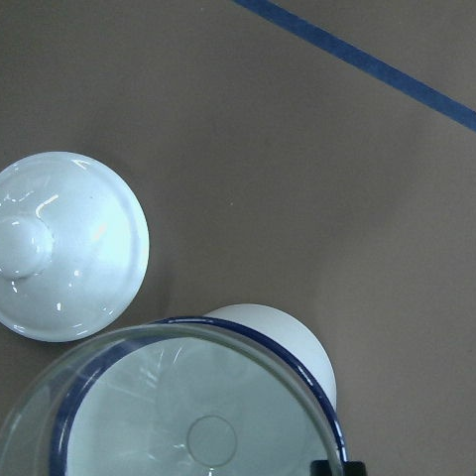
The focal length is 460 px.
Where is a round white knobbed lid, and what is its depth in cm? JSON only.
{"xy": [68, 235], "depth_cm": 24.7}
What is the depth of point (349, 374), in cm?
25.9
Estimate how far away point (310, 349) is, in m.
0.24
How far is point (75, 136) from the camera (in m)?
0.28
